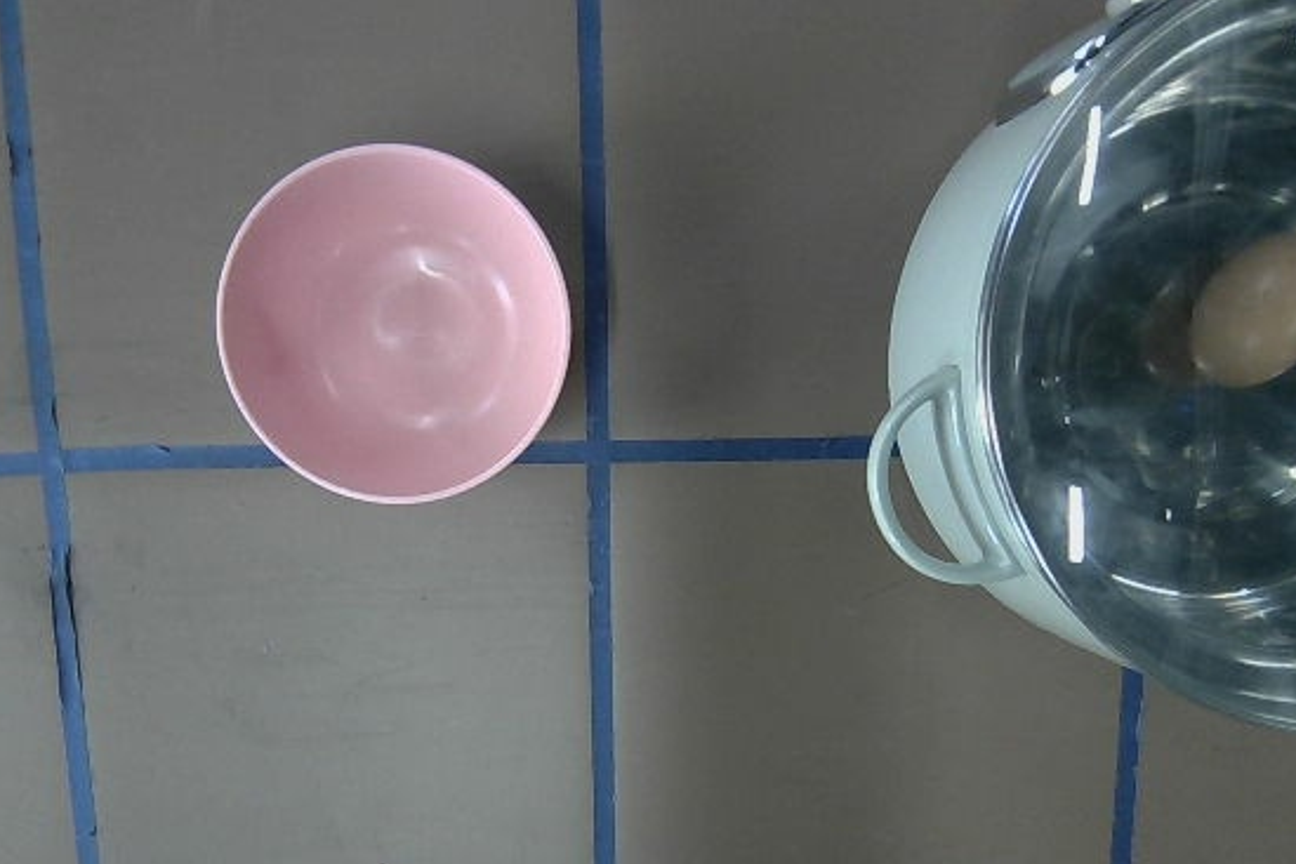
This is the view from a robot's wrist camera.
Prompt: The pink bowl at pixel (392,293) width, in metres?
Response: 0.135 meters

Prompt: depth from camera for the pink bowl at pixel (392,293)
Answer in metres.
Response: 0.457 meters

